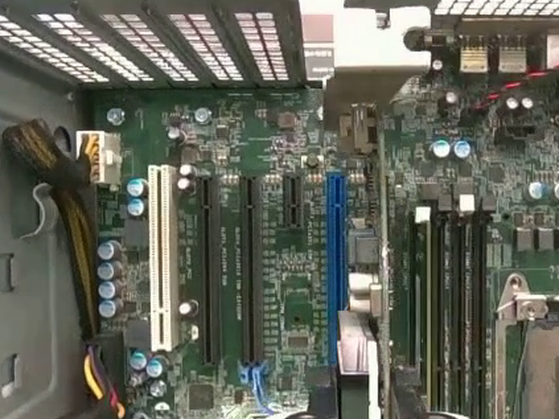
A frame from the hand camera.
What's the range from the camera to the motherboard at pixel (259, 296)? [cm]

approximately 25.1cm

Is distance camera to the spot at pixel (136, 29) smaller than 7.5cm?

no

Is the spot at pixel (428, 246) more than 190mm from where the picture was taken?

yes

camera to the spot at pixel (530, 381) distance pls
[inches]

approximately 9.5in

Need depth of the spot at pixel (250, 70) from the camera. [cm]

approximately 22.5cm

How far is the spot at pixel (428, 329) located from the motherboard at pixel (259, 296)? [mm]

approximately 83mm

